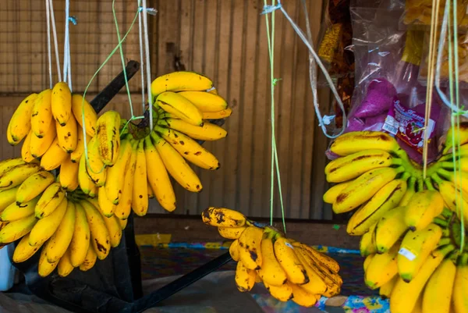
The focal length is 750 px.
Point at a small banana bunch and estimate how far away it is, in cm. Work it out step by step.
Pixel: (274, 260)
Edges: (201, 215), (335, 294)
Size in pixels = √((335 − 201)² + (294 − 215)²) = 156 px
Physical size ≈ 24.9 cm
Depth = focal length × physical size ÷ size in pixels = 750 × 24.9 ÷ 156 = 119.7 cm
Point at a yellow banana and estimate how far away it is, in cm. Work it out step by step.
Pixel: (140, 181)
Edges: (139, 214), (142, 140)
Size in pixels = √((142 − 139)² + (214 − 140)²) = 74 px
Physical size ≈ 13.1 cm
Depth = focal length × physical size ÷ size in pixels = 750 × 13.1 ÷ 74 = 132.8 cm
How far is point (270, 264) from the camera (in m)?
1.171
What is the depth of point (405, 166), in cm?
119.5
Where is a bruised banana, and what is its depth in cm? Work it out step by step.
Pixel: (358, 165)
Edges: (325, 173), (398, 158)
Size in pixels = √((398 − 325)² + (173 − 158)²) = 75 px
Physical size ≈ 12.0 cm
Depth = focal length × physical size ÷ size in pixels = 750 × 12.0 ÷ 75 = 120.0 cm
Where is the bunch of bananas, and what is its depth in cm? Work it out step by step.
Pixel: (154, 147)
Edges: (97, 197), (214, 94)
Size in pixels = √((214 − 97)² + (197 − 94)²) = 156 px
Physical size ≈ 28.0 cm
Depth = focal length × physical size ÷ size in pixels = 750 × 28.0 ÷ 156 = 134.6 cm
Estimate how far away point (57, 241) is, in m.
1.328
